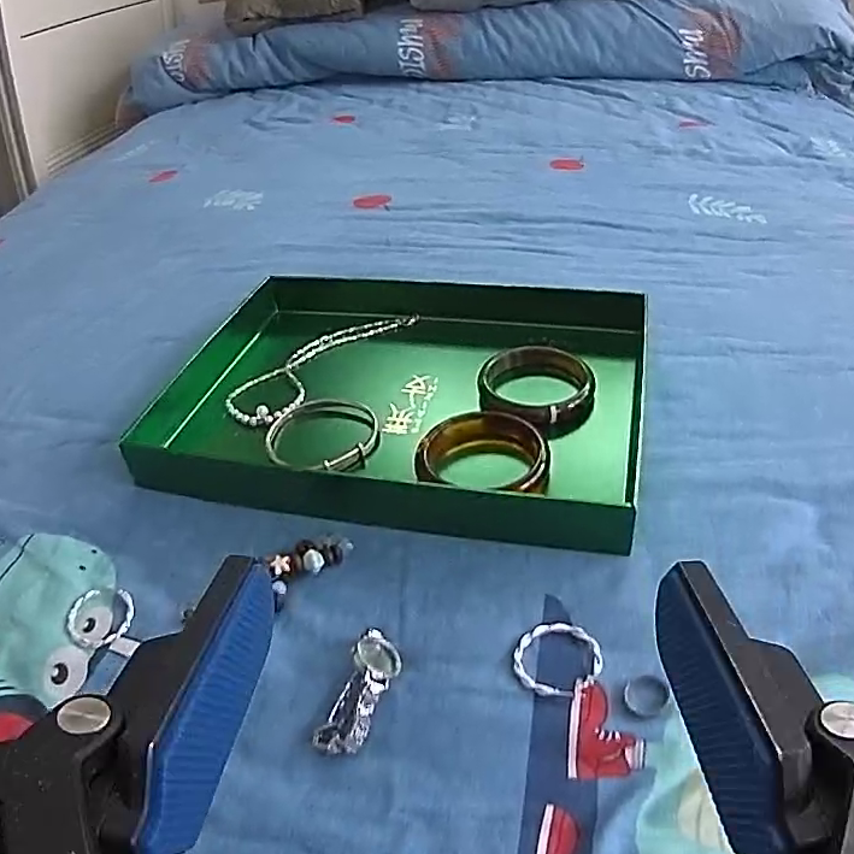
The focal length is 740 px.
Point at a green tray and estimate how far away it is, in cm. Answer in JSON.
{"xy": [376, 511], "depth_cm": 38.3}
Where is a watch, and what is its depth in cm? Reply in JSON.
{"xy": [361, 693], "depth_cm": 30.2}
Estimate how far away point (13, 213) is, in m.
0.993
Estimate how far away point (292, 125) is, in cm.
115.1
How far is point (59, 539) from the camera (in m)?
0.390
